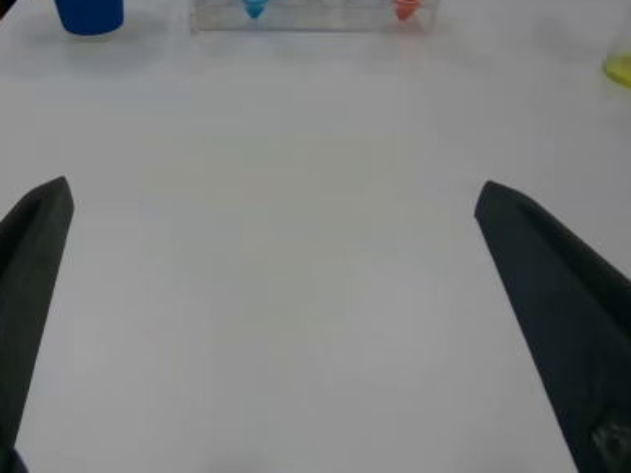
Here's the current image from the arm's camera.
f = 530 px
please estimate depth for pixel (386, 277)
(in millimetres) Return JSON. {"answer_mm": 304}
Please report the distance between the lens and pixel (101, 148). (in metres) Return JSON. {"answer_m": 0.356}
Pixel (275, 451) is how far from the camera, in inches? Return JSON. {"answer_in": 9.0}
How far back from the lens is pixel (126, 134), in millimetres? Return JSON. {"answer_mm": 370}
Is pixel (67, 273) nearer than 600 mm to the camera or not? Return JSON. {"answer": true}
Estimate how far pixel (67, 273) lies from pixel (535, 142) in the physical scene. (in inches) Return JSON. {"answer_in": 13.5}
